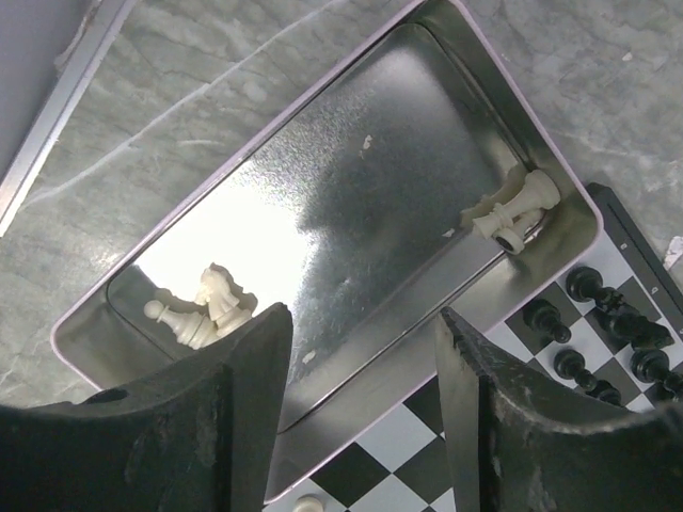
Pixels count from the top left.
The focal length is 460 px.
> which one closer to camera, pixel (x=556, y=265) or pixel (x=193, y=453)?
Should be pixel (x=193, y=453).
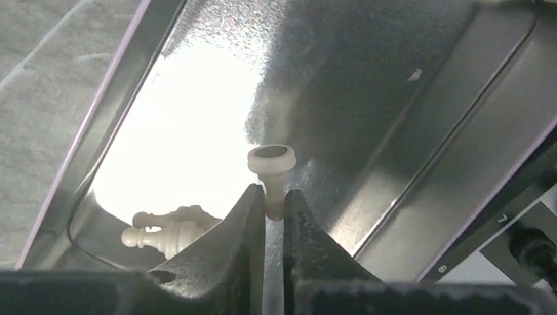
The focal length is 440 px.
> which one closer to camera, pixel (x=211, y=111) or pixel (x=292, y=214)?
Should be pixel (x=292, y=214).
